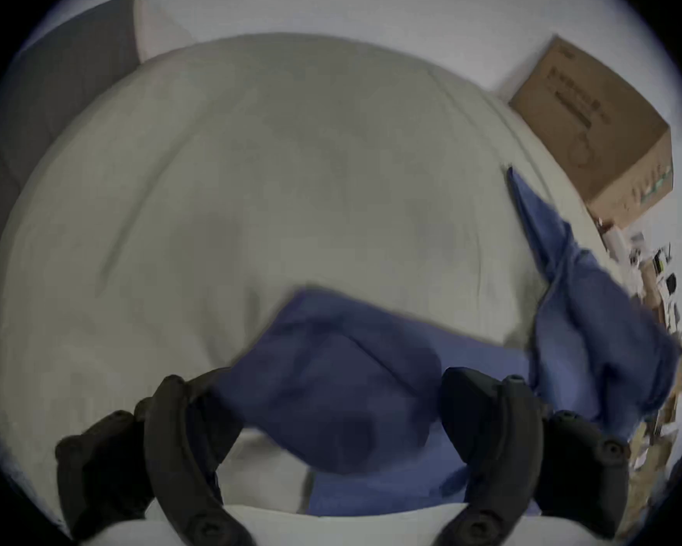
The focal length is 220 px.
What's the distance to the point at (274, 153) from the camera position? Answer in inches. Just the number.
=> 5.8
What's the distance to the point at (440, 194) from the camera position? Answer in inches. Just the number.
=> 6.4
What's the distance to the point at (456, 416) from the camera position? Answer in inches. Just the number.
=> 3.0
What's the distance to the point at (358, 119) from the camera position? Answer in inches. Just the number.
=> 7.3
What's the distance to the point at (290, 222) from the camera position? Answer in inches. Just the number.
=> 4.9
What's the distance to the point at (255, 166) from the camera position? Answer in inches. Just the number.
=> 5.5
